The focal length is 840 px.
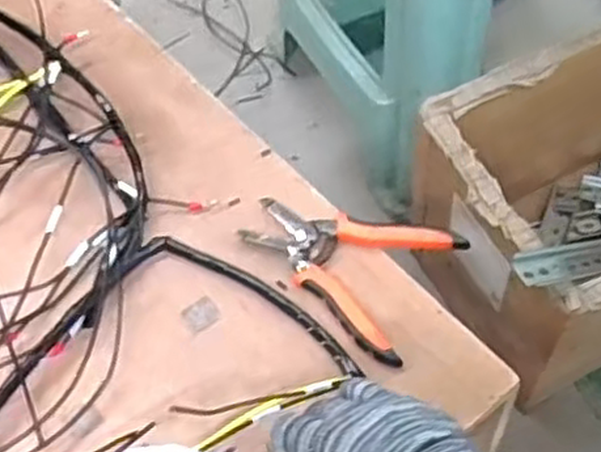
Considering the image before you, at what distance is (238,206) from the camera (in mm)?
670

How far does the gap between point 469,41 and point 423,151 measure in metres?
0.119

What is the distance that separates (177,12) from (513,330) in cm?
68.4

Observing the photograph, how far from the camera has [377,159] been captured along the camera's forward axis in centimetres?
99.8

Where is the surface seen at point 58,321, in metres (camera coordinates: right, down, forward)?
(-0.168, 0.069, 0.613)

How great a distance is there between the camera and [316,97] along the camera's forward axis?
1110 millimetres

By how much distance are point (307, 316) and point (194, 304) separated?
3.39 inches

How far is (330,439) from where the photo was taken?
408mm

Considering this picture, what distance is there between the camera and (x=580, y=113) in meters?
0.865

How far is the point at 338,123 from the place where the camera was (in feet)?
3.569

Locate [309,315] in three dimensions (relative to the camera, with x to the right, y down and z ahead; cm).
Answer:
(0.8, 6.5, 61.2)

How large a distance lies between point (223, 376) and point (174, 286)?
3.35 inches

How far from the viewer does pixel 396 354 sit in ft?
1.913

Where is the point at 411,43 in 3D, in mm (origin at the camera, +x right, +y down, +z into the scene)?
(110, -176, 825)

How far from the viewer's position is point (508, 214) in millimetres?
702

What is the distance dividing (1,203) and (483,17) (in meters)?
0.459

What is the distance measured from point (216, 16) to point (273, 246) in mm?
643

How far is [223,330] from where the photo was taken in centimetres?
61.3
